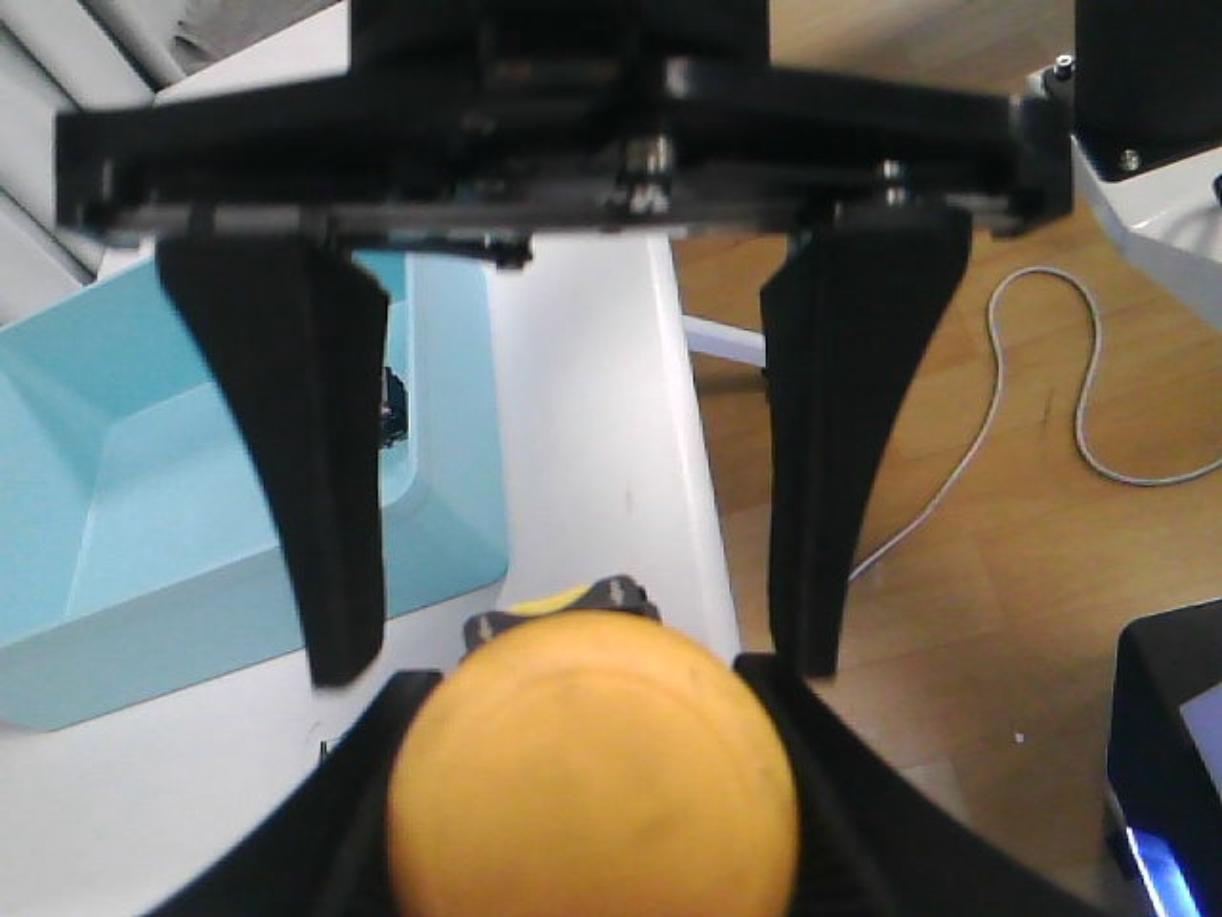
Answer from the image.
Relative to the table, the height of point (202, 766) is 0.0 inches.
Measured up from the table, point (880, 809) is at 11.6 inches.
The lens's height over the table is 14.9 inches.
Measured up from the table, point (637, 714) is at 11.9 inches.
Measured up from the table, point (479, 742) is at 12.1 inches.
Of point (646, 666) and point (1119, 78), point (1119, 78) is lower.
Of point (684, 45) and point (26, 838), point (684, 45) is higher.
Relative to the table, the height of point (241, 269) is 12.1 inches.
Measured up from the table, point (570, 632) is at 11.9 inches.
